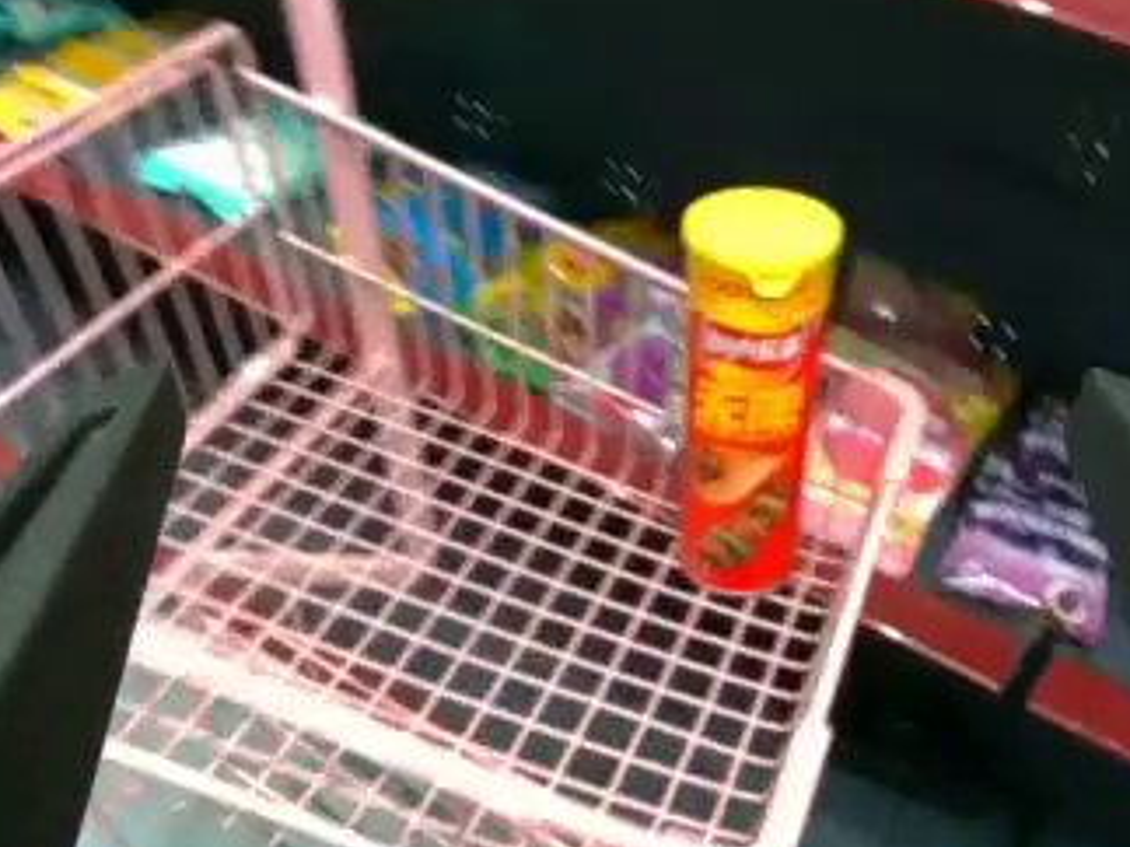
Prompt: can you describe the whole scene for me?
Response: a pale pinkish wire basket, like a shopping cart, holds a single red cylindrical container with a yellow lid. behind it are dark shelves with red edges and colorful packages on them. dark gripper parts show at the left and right edges, and the picture is a bit blurry.

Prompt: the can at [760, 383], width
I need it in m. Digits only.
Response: 0.062

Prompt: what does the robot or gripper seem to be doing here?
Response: it looks like it's placing an item into a shopping cart or picking one out of it.

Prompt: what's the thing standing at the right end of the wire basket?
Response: a red chip can with a yellow lid

